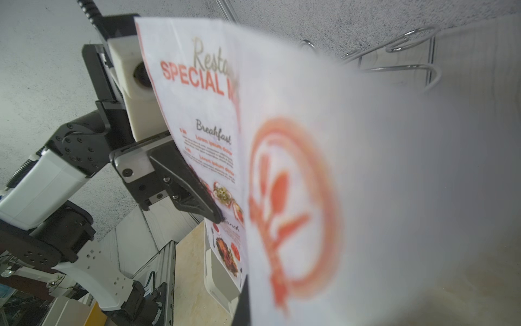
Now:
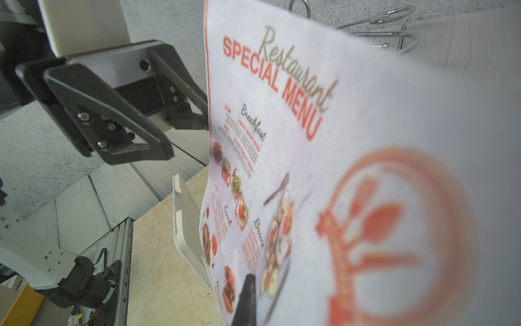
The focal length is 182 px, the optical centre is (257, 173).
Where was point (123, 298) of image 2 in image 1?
[169, 320]
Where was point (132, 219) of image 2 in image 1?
[175, 242]
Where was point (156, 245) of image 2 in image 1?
[195, 269]
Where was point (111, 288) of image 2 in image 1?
[159, 310]
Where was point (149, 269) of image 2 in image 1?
[189, 293]
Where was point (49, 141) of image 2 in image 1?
[110, 179]
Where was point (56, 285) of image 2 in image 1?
[119, 308]
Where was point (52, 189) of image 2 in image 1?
[113, 219]
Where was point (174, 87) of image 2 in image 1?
moved
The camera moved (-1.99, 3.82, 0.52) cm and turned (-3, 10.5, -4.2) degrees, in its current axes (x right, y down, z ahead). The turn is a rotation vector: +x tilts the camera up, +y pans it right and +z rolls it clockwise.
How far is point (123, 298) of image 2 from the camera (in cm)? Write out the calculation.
Same point in image 1: (169, 320)
Lens distortion: small, but non-square pixels can throw off triangulation
Estimated depth ≈ 48.0 cm
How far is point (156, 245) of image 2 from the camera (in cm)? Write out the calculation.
Same point in image 1: (195, 269)
Lens distortion: small, but non-square pixels can throw off triangulation
Estimated depth ≈ 56.1 cm
